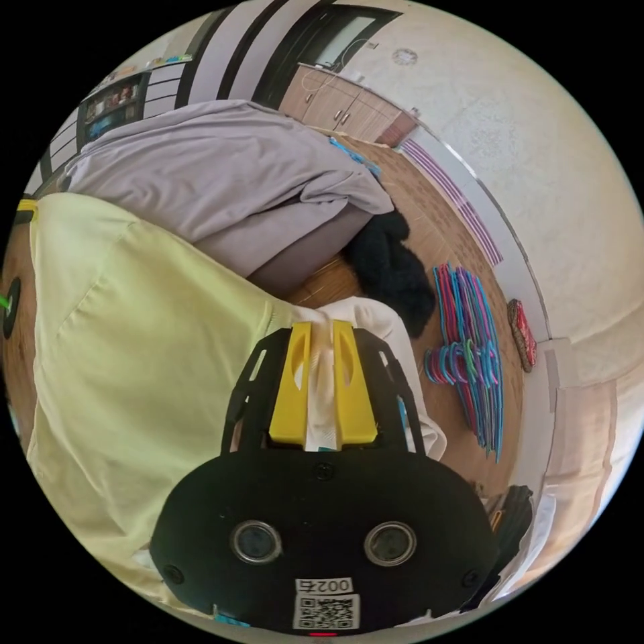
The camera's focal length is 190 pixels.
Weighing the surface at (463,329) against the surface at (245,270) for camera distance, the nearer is the surface at (245,270).
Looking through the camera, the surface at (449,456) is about thirty-five centimetres away.
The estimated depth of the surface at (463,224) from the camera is one hundred thirty-two centimetres.
